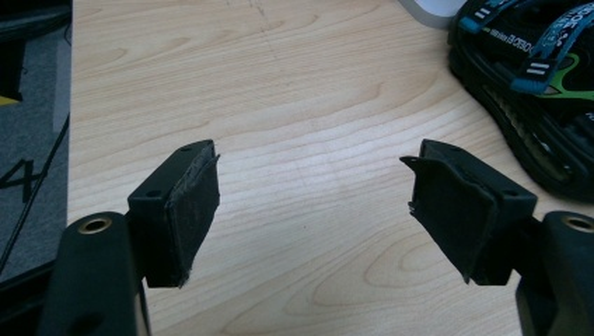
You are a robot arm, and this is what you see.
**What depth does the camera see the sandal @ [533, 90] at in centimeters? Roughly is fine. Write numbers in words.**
Nineteen centimetres

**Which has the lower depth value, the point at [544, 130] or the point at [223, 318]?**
The point at [223, 318]

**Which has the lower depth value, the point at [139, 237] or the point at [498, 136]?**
The point at [139, 237]

